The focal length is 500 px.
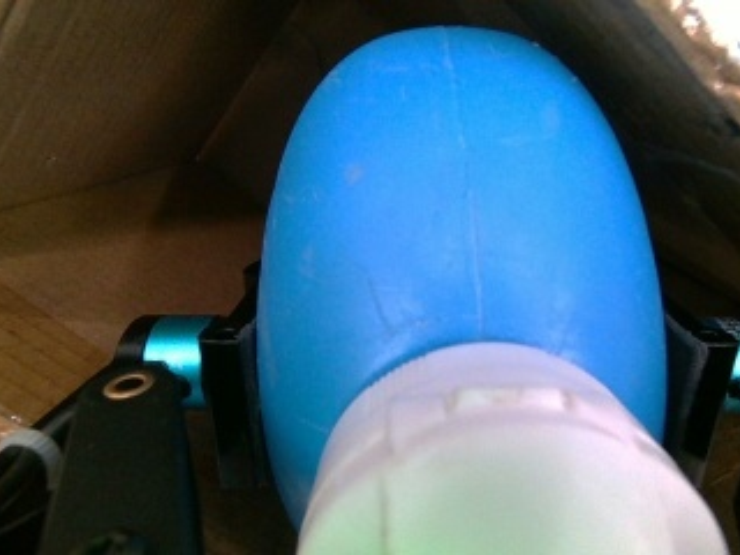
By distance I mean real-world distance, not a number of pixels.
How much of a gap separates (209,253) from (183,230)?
1.1 centimetres

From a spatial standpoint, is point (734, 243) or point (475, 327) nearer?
point (475, 327)

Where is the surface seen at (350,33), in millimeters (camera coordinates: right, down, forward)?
(-8, -98, 201)

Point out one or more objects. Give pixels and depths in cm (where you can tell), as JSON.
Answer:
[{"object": "blue rounded bottle", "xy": [465, 232], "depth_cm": 6.2}, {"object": "white cap", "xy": [500, 463]}]

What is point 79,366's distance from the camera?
8.9 centimetres

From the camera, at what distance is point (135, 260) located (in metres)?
0.124

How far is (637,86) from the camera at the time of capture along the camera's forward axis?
0.069 m

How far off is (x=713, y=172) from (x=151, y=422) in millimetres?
84

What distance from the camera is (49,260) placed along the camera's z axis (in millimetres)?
104

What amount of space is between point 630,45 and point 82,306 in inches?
4.05

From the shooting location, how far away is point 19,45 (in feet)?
0.257

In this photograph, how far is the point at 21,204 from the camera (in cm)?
11.0

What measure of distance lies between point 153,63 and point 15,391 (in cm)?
8.2

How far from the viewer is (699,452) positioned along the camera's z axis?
7.3 centimetres

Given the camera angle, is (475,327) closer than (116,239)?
Yes

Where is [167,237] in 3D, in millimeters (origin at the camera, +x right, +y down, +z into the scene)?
(-57, -11, 144)

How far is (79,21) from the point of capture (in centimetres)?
8.8

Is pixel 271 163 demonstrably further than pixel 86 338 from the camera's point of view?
Yes
